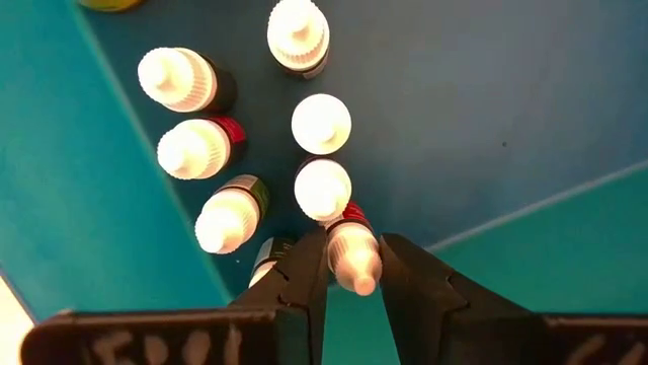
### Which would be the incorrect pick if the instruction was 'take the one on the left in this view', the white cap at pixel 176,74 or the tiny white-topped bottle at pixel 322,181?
the tiny white-topped bottle

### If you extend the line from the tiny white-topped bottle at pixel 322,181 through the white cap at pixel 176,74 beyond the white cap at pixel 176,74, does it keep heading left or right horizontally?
left

